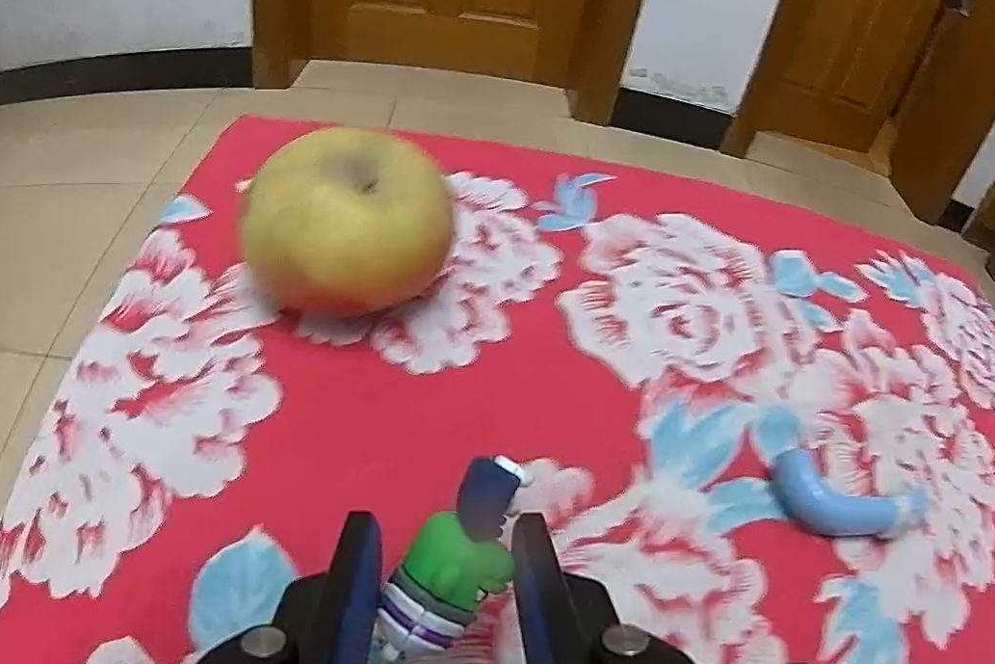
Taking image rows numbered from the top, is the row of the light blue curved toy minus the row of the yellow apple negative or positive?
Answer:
Positive
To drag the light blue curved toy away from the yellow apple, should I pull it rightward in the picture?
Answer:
Yes
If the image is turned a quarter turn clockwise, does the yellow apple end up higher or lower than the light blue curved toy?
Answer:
Higher
